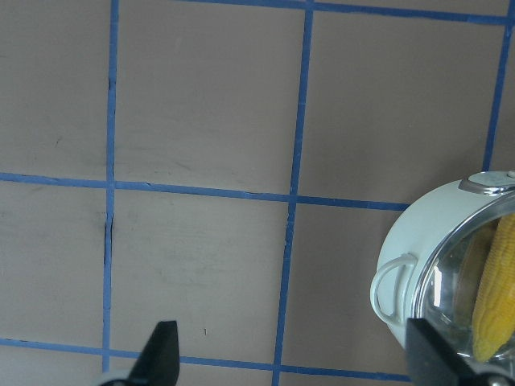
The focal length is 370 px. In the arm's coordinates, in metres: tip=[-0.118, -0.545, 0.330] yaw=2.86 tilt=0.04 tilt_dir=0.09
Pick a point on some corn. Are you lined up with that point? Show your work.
Corn: at (494, 309)
Spot straight below the gripper: (278, 207)
Error right in the image ≈ 0.234 m
Error up in the image ≈ -0.101 m
Image right, in the arm's axes = (cos(yaw), sin(yaw)) = (cos(2.86), sin(2.86)) = (-0.961, 0.278)
Image up, in the arm's axes = (-sin(yaw), cos(yaw)) = (-0.278, -0.961)
Move = error right × image right + error up × image up = 0.234 × (-0.961, 0.278) + (-0.101) × (-0.278, -0.961) = (-0.197, 0.162) m
Goal = tip + move = (-0.118, -0.545) + (-0.197, 0.162) = (-0.315, -0.383) m
Length of the move = √((-0.197)² + 0.162²) = 0.255 m
Lined up (within 0.02 m)? 0.255 ≥ 0.02, so no
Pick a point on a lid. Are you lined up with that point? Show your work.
Lid: at (465, 287)
Spot straight below the gripper: (278, 207)
Error right in the image ≈ 0.230 m
Error up in the image ≈ -0.097 m
Image right, in the arm's axes = (cos(yaw), sin(yaw)) = (cos(2.86), sin(2.86)) = (-0.961, 0.278)
Image up, in the arm's axes = (-sin(yaw), cos(yaw)) = (-0.278, -0.961)
Move = error right × image right + error up × image up = 0.230 × (-0.961, 0.278) + (-0.097) × (-0.278, -0.961) = (-0.194, 0.157) m
Goal = tip + move = (-0.118, -0.545) + (-0.194, 0.157) = (-0.312, -0.388) m
Length of the move = √((-0.194)² + 0.157²) = 0.250 m
Lined up (within 0.02 m)? 0.250 ≥ 0.02, so no
